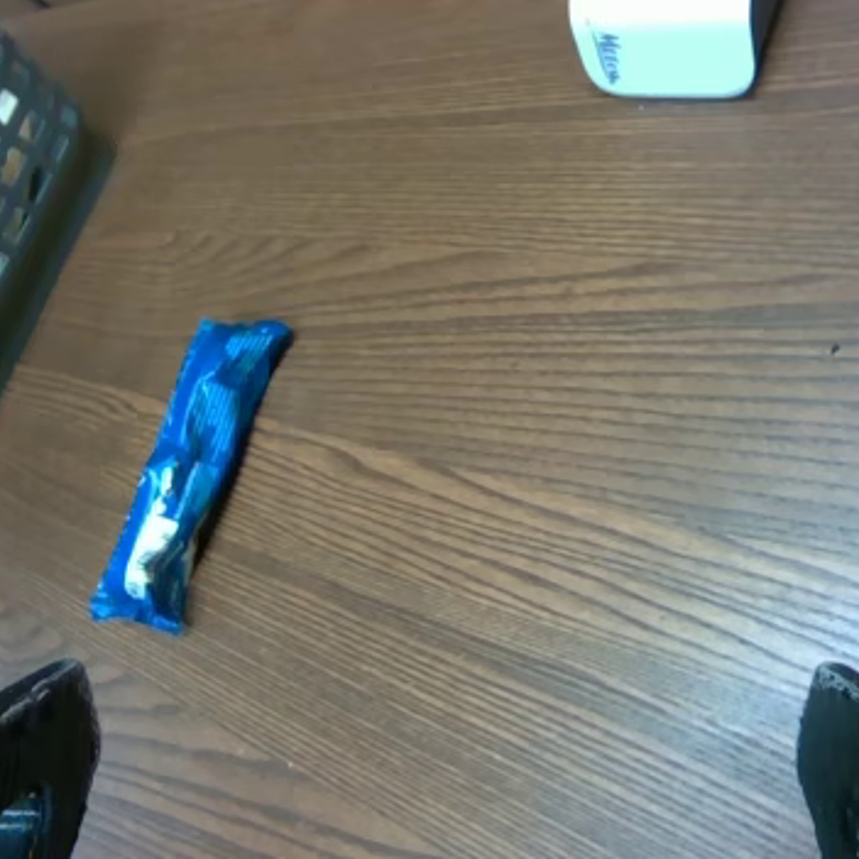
Give the white scanner's coordinates in the camera frame, in mm, with axes x forward, y left, z up. Answer: (365, -106, 178)
where's the blue packet relative to the fingertips? xyz in mm, axes x forward, y left, z up Answer: (380, 124, 74)
